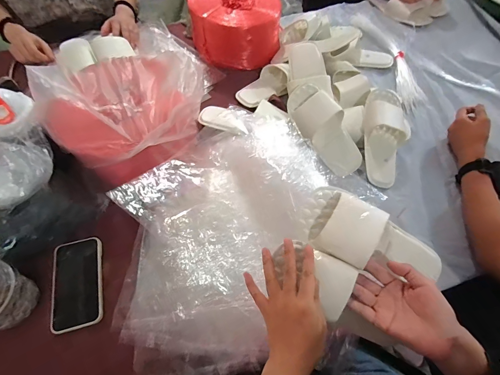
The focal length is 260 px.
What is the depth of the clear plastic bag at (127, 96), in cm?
53.1
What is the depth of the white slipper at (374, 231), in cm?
38.0
